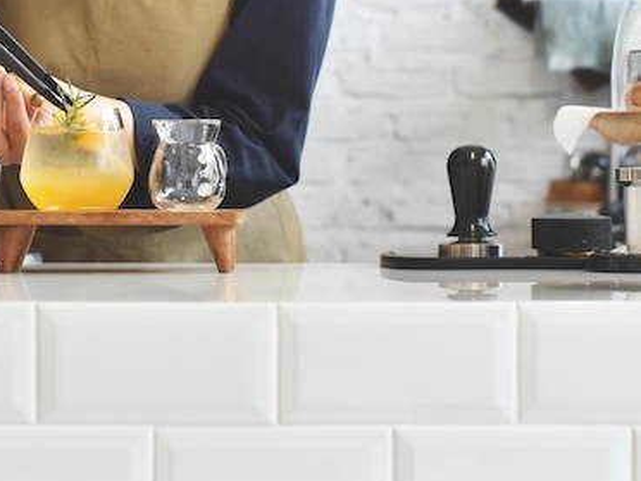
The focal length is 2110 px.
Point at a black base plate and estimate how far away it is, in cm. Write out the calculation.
Location: (481, 262)
Opposite edges: (379, 261), (588, 264)
Apparent size = sqrt((588 - 379)^2 + (264 - 261)^2) = 209 px
Real size ≈ 17.1 cm
Depth = focal length * real size / apparent size = 2110 * 17.1 / 209 = 172.6 cm
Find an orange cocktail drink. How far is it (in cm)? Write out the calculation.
Location: (78, 164)
Opposite edges: (19, 173), (130, 157)
Apparent size = sqrt((130 - 19)^2 + (173 - 157)^2) = 112 px
Real size ≈ 9.2 cm
Depth = focal length * real size / apparent size = 2110 * 9.2 / 112 = 173.3 cm
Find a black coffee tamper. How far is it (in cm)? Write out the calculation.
Location: (471, 204)
Opposite edges: (471, 145), (471, 256)
Apparent size = 256 - 145 = 111 px
Real size ≈ 9.3 cm
Depth = focal length * real size / apparent size = 2110 * 9.3 / 111 = 176.8 cm
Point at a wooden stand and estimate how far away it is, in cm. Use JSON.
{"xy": [31, 219], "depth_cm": 168.7}
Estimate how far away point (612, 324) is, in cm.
138.3
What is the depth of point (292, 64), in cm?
212.1
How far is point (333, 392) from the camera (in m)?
1.376
